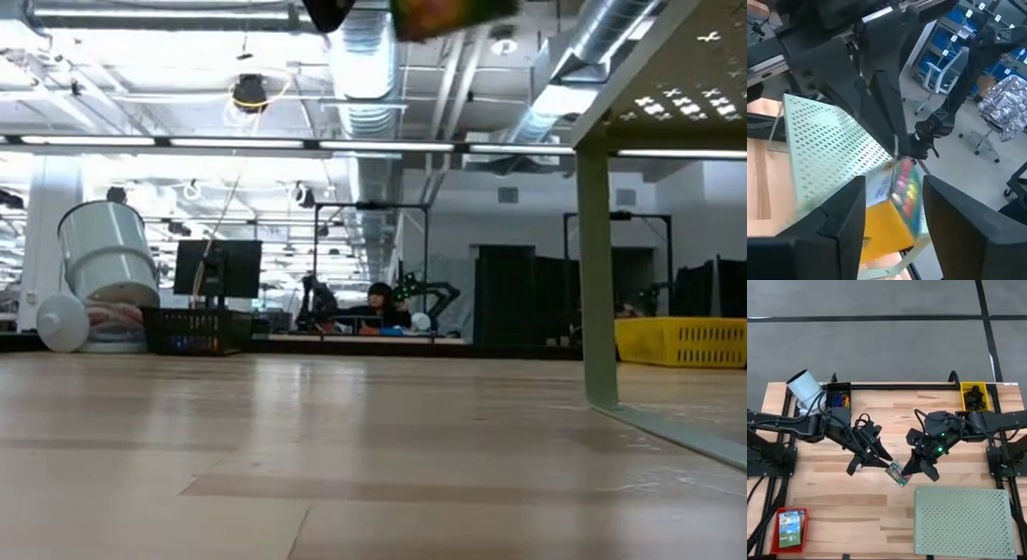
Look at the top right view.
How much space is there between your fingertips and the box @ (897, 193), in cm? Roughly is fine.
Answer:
3
